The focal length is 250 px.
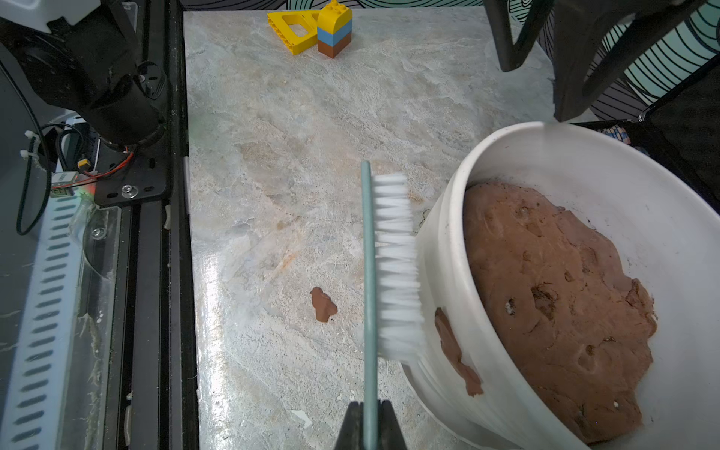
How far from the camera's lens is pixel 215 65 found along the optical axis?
33.4 centimetres

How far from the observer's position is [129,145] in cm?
27.9

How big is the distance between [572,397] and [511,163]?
13.9 cm

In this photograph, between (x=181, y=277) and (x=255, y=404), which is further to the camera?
(x=181, y=277)

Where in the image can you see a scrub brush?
[396, 268]

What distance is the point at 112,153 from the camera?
0.280m

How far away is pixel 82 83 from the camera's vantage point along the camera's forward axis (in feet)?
0.680

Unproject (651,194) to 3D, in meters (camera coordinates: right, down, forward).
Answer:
(0.199, -0.018, 0.174)

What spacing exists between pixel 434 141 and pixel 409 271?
28.8 centimetres

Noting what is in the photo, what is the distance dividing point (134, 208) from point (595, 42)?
0.396 m

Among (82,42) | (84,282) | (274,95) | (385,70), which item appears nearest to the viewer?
(82,42)

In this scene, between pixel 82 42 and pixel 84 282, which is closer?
pixel 82 42

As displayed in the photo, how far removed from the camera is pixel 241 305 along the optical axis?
0.840 ft

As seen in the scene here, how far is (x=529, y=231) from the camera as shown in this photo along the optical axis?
0.172 m

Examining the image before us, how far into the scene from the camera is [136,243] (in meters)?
0.264

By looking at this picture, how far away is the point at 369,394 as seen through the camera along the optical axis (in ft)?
0.243

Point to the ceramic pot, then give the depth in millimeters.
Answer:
(448, 249), 119 millimeters

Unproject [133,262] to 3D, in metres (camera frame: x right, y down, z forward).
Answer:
(-0.236, 0.038, 0.258)

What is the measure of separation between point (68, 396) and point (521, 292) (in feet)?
1.211
